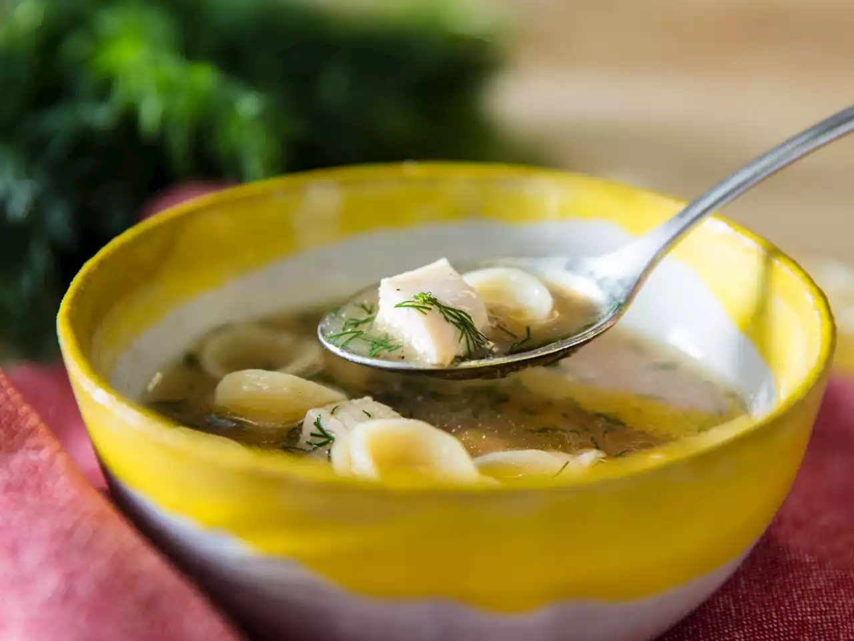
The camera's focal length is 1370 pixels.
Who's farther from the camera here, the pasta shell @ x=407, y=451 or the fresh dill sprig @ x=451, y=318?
the fresh dill sprig
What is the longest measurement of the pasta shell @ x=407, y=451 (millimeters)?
23 millimeters
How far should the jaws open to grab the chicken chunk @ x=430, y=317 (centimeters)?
2.0 centimeters
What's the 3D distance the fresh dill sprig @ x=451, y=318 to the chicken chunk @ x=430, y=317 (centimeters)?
0.7 centimeters
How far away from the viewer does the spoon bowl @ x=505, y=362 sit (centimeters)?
29.2 centimeters
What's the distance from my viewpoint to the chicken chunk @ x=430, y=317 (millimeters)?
289 millimeters
